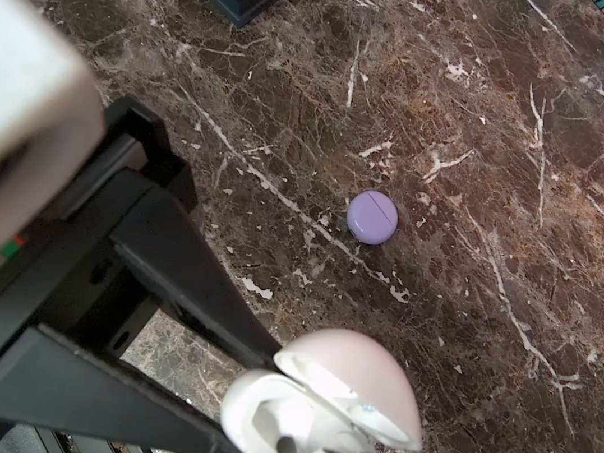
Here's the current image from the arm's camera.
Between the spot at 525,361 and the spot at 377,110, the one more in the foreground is the spot at 525,361.
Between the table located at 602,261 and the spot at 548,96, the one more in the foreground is the table located at 602,261.
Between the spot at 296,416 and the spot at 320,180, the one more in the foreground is the spot at 296,416.
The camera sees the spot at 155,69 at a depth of 407 millimeters.
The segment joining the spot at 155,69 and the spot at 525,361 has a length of 462 millimeters.
